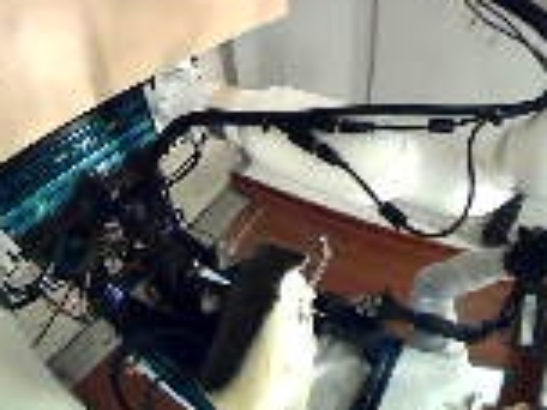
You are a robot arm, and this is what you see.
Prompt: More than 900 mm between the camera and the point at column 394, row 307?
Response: No.

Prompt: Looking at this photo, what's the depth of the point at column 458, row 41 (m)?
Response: 0.736 m.

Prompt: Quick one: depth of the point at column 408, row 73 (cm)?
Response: 93.6 cm.

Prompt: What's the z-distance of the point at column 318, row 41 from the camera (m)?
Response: 1.045 m.

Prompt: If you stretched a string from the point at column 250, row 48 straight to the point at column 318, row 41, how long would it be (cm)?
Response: 40.3 cm.

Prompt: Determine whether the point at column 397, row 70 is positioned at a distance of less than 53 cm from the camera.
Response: No.

